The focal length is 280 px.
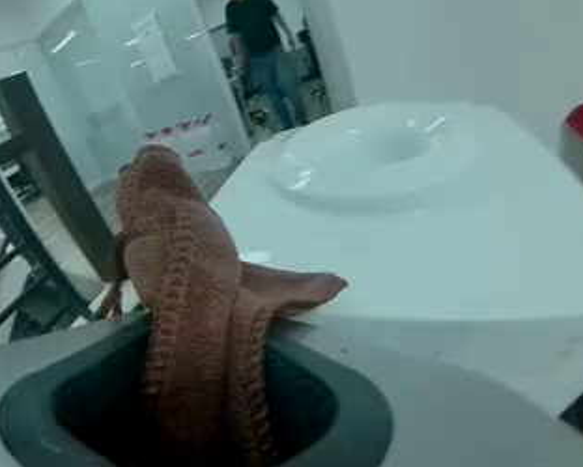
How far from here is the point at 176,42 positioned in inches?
83.66

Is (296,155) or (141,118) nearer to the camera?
(296,155)

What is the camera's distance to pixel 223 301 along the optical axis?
0.093 meters

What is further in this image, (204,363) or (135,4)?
(135,4)

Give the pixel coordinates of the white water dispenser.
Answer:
(443, 210)

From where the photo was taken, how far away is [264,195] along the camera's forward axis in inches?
9.73

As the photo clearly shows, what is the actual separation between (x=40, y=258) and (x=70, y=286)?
212mm

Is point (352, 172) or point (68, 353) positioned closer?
point (68, 353)

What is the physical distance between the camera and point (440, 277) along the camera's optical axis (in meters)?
0.144

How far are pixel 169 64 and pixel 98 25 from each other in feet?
3.474

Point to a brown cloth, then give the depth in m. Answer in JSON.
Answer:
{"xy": [184, 253], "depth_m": 0.091}

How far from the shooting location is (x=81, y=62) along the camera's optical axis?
235.6cm

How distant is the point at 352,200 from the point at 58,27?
4.107 m

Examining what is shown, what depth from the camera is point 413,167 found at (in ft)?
0.641

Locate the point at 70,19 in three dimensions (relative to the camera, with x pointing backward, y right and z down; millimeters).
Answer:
(-1981, -2433, -2481)

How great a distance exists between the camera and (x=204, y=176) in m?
2.621

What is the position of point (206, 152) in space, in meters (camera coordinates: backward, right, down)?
(-2.602, -0.809, -0.791)

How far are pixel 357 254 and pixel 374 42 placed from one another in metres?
0.406

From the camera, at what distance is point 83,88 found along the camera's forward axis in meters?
2.596
